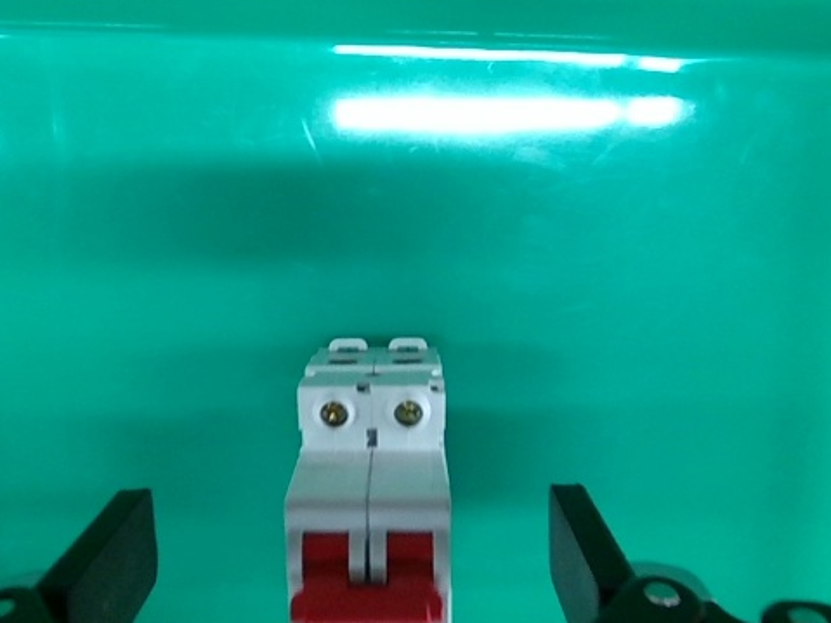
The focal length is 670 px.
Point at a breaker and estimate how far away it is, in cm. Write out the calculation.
Position in the image: (366, 504)
Endpoints: (287, 503), (450, 503)
Apparent span = 450 − 287 = 163 px
Actual span ≈ 3.5 cm
Distance = focal length × actual span / apparent span = 670 × 3.5 / 163 = 14.4 cm
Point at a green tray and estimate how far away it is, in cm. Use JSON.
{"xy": [155, 155], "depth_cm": 19.4}
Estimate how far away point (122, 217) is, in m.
0.197
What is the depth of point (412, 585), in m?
0.143
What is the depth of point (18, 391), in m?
0.205
